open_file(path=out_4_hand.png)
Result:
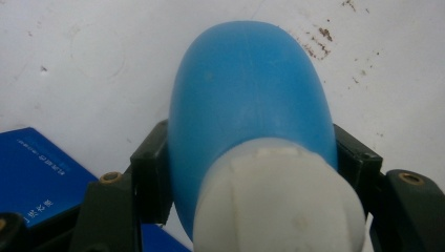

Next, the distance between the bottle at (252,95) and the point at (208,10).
165 mm
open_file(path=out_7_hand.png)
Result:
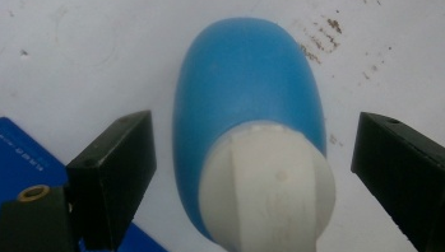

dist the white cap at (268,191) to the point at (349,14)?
236 mm
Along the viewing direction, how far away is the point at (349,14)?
237 mm
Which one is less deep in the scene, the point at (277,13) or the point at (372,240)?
The point at (277,13)
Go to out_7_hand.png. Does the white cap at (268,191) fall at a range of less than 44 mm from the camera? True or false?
False
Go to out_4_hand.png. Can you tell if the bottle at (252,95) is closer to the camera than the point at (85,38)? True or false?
True
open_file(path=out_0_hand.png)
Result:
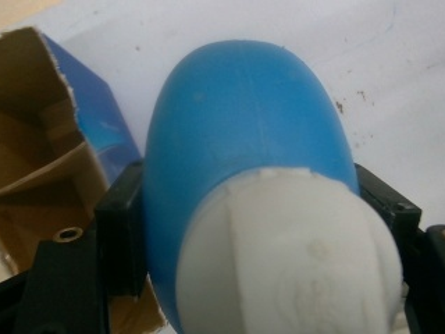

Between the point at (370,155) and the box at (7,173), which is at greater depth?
The point at (370,155)
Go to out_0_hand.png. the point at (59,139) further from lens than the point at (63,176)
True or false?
True
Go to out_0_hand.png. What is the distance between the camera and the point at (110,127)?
299 mm
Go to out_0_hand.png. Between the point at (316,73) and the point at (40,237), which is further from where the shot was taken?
The point at (316,73)
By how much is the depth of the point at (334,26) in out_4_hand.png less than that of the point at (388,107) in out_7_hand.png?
41 mm
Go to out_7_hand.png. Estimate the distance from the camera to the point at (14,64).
235 mm
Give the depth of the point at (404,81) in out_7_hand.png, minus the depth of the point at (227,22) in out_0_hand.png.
-132 mm
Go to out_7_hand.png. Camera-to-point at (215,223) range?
63 mm
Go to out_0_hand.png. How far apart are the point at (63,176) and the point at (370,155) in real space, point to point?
371 mm
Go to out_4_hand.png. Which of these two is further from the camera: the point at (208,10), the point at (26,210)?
The point at (208,10)
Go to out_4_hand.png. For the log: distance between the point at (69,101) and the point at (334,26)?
262 mm
